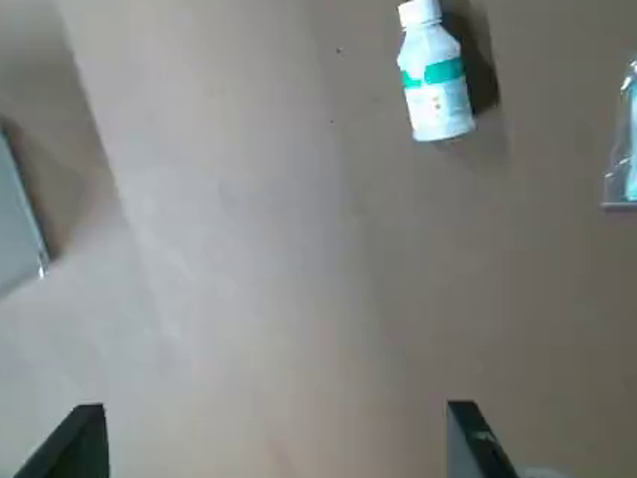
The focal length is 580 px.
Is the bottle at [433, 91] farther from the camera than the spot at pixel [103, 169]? no
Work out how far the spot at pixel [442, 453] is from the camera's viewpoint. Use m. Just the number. 0.562
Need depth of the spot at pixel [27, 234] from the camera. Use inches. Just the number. 21.4
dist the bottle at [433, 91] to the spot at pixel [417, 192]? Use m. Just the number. 0.099
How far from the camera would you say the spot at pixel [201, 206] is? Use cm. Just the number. 52.2
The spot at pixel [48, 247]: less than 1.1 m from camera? yes
